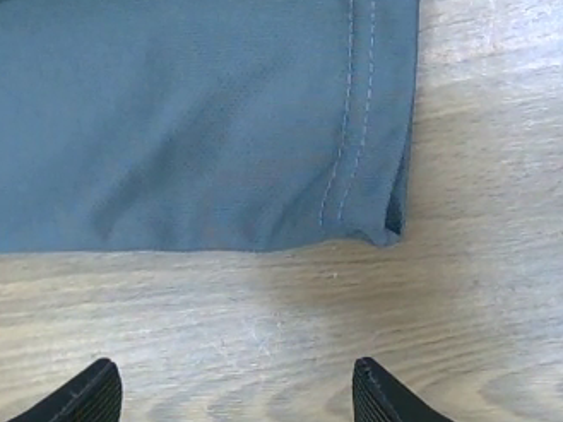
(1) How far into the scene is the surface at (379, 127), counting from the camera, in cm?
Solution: 18.8
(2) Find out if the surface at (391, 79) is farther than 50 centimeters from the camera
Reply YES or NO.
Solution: NO.
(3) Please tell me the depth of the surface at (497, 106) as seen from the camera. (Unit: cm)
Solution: 18.7
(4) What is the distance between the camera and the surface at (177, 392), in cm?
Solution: 21.8
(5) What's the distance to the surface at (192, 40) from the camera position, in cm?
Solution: 20.0
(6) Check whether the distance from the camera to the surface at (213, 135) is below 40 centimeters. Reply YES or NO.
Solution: YES.
